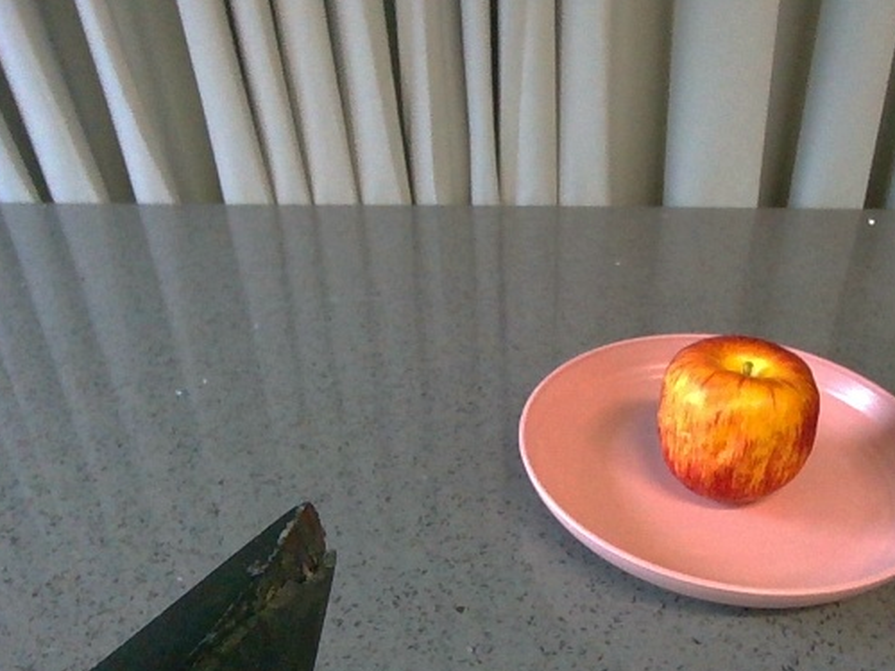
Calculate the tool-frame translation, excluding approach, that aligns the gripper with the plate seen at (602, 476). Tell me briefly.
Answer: Go 1.8 centimetres to the right and 14.7 centimetres down.
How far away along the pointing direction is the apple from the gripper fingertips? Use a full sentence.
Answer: The approach-axis offset between the TCP and the apple is 16.1 centimetres.
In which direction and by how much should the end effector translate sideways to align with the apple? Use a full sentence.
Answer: I need to move sideways to line up with the apple, and the move is 6.9 centimetres to the right.
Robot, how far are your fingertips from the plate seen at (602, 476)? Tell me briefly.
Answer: Straight-line range from the fingertips to the plate: 24.0 centimetres.
